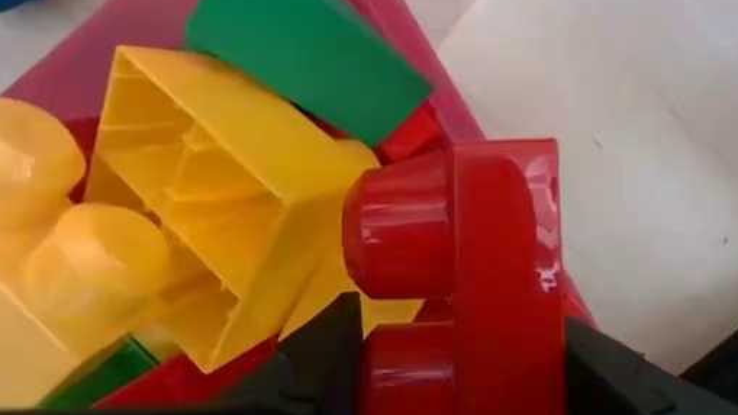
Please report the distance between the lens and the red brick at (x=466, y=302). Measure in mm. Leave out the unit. 75
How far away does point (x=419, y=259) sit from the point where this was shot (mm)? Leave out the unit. 81
